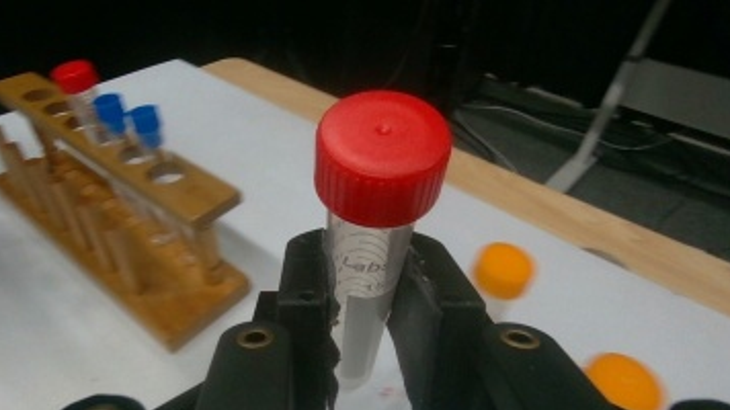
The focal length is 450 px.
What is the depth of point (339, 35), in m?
1.445
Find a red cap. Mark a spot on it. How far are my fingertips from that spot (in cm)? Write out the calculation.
Where the fingertips would meet: pixel (352, 271), depth ~ 11.2 cm
Red cap: pixel (382, 148), depth ~ 6.1 cm
Ahead = object depth - fingertip depth = 6.1 - 11.2 = -5.1 cm
Right of the fingertips ~ 0.0 cm
Down from the fingertips ~ -2.0 cm
Straight-line distance = sqrt(ahead**2 + right**2 + down**2) = sqrt((-5.1)**2 + 0.0**2 + (-2.0)**2) = 5.5 cm
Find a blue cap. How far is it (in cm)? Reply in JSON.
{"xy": [107, 103], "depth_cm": 24.6}
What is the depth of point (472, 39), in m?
1.525
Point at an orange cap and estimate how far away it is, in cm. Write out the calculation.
Location: (503, 263)
Edges: (479, 259), (528, 283)
Size in pixels = sqrt((528 - 479)**2 + (283 - 259)**2) = 55 px
True size ~ 1.9 cm
Depth = focal length * true size / size in pixels = 450 * 1.9 / 55 = 15.5 cm
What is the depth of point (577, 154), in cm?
152.2
